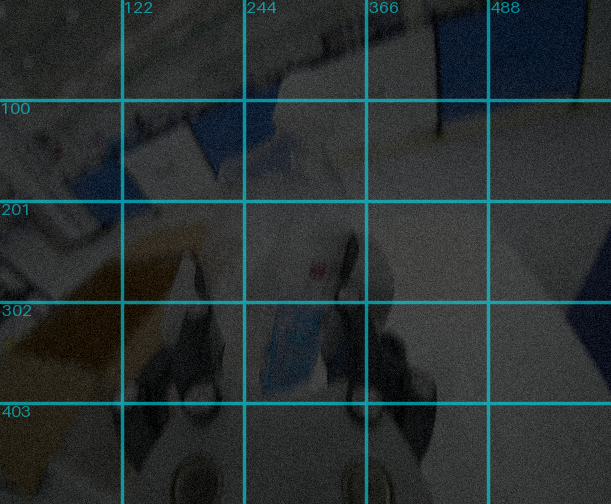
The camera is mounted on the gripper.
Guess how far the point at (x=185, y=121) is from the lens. Approximately 2.91 m.
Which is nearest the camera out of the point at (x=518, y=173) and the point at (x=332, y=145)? Should be the point at (x=518, y=173).
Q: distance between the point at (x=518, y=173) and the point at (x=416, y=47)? I get 1.55 m.
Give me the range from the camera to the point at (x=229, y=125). About 2.83 m.
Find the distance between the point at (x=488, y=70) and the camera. Approximately 1.96 m.
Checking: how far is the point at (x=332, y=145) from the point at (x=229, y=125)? About 1.30 m apart.
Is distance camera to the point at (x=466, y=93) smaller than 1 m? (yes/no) No
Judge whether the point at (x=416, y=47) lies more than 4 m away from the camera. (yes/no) No
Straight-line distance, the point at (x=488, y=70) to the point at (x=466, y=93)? Estimated: 0.27 m.
